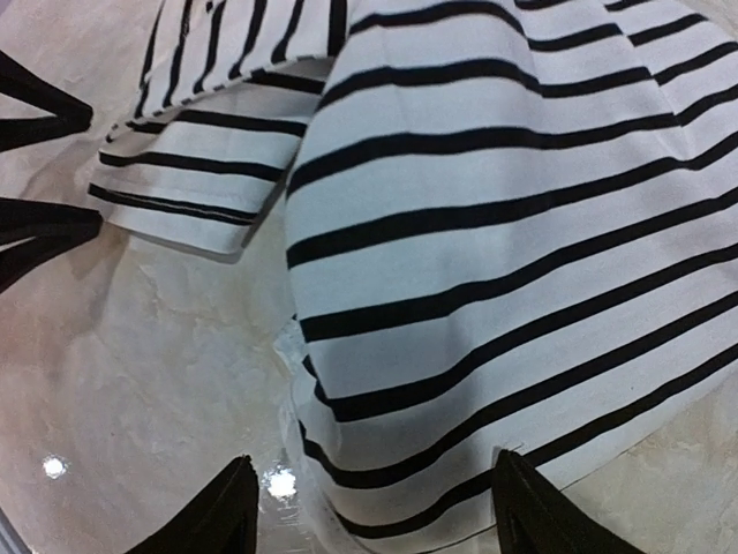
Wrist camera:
In terms of distance to the camera, which is greater: the spot at (x=175, y=76) or the spot at (x=373, y=92)? Use a full sentence. Of the spot at (x=175, y=76) and the spot at (x=373, y=92), the one farther from the camera is the spot at (x=175, y=76).
For the log: distance between the spot at (x=373, y=92) and the spot at (x=578, y=142)? Use a full sentence. In the real scene, the spot at (x=373, y=92) and the spot at (x=578, y=142) are separated by 83 mm, point to point.
How far off is the spot at (x=590, y=451) from whoever took this picture? Use a full sentence. The camera is separated from the spot at (x=590, y=451) by 111 mm.
How far away does the spot at (x=631, y=289) sit from the point where this was shot? Use a full sentence. The spot at (x=631, y=289) sits 115 mm from the camera.
What's the range from the camera to the spot at (x=578, y=142)? Use a full sentence. The spot at (x=578, y=142) has a depth from the camera of 126 mm.
The spot at (x=702, y=264) is how far from the camera? Use a full sentence. The distance from the camera to the spot at (x=702, y=264) comes out to 114 mm.
Let me know the depth of the spot at (x=97, y=115). Use a full sentence. The camera sees the spot at (x=97, y=115) at a depth of 173 mm.
